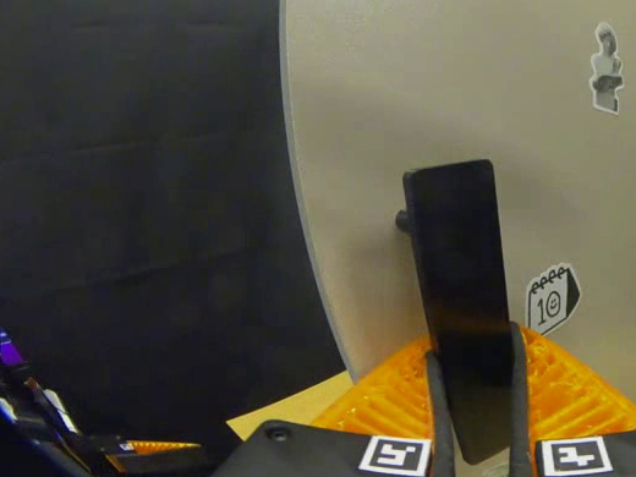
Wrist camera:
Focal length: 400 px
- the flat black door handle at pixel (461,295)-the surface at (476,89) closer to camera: The flat black door handle at pixel (461,295)
